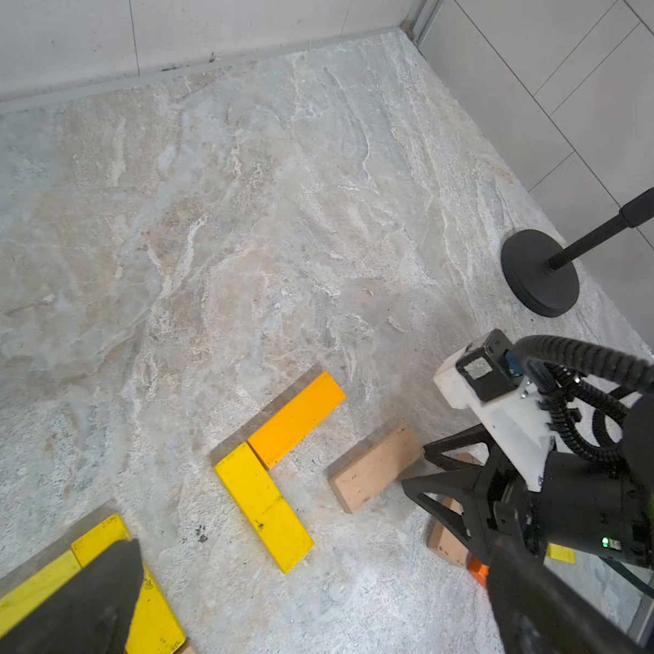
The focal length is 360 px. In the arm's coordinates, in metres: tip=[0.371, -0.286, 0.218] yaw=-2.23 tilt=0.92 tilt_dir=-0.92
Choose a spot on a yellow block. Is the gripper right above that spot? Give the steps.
Yellow block: at (270, 514)
Spot straight below the gripper: (228, 526)
Offset right in the image ≈ 0.027 m
Offset up in the image ≈ 0.007 m
Image right, in the arm's axes = (cos(yaw), sin(yaw)) = (cos(-2.23), sin(-2.23)) = (-0.612, -0.790)
Image up, in the arm's axes = (-sin(yaw), cos(yaw)) = (0.790, -0.612)
Move = offset right × image right + offset up × image up = 0.027 × (-0.612, -0.790) + 0.007 × (0.790, -0.612) = (-0.011, -0.026) m
Goal = tip + move = (0.371, -0.286) + (-0.011, -0.026) = (0.360, -0.312) m
Distance to move = √((-0.011)² + (-0.026)²) = 0.028 m
Lined up (within 0.02 m)? 0.028 ≥ 0.02, so no
